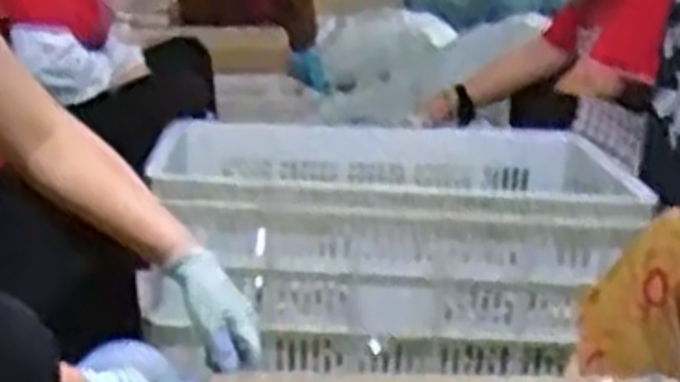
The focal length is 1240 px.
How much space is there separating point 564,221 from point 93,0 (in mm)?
1151

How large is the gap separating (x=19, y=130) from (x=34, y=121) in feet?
0.063

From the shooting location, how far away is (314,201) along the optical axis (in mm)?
1669

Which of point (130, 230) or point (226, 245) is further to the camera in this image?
point (226, 245)

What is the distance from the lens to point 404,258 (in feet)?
5.547

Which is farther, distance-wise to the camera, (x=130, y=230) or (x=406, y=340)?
(x=406, y=340)

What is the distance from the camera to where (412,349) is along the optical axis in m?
1.698

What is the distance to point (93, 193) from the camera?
140.2 cm

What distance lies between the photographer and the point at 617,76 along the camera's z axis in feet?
7.305

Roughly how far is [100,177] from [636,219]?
71.0 cm

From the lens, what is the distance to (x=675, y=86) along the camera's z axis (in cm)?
180.6

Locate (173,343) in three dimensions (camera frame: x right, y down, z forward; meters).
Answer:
(-0.224, 0.206, 1.658)

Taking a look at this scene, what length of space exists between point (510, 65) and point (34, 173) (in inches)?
54.11

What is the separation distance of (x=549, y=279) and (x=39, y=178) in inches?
27.23

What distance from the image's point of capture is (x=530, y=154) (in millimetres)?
2072

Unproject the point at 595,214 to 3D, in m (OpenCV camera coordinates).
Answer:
(0.343, 0.031, 1.661)

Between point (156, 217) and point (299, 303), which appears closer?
point (156, 217)

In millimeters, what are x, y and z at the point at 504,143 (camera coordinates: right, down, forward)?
(276, -78, 2078)

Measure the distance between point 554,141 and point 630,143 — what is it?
12.7cm

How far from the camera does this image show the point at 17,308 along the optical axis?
1042 millimetres

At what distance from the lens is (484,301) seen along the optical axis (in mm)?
1689
